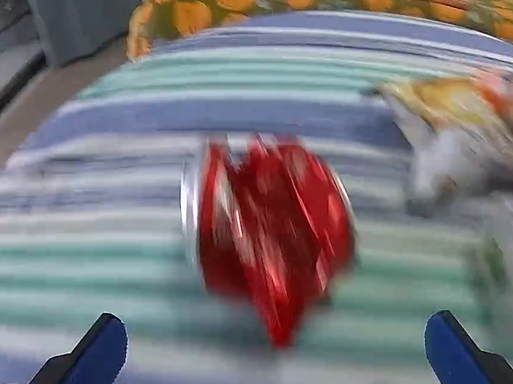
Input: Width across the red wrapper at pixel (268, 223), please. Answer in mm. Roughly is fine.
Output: 62
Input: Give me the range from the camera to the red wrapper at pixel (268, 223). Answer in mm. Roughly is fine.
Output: 125
